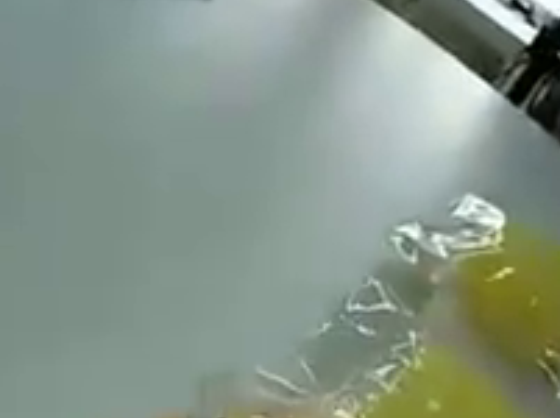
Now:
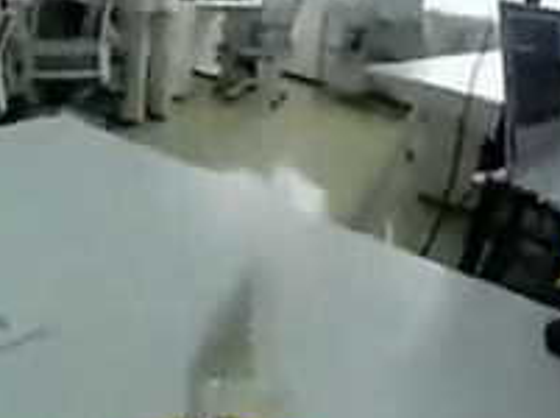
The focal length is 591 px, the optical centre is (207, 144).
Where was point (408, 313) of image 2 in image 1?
[504, 122]
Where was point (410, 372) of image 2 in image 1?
[524, 164]
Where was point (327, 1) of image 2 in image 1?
out of view
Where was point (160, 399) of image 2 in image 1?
[348, 93]
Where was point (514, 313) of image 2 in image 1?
out of view
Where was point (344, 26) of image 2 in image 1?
out of view
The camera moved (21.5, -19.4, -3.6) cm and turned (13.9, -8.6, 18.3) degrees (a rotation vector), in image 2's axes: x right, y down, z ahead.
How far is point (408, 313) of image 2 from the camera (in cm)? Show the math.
Same point in image 1: (504, 122)
Lens distortion: too large to triangulate
Estimated depth ≈ 61.7 cm
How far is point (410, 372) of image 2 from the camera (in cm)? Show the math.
Same point in image 1: (524, 164)
Lens distortion: too large to triangulate
Estimated depth ≈ 51.9 cm
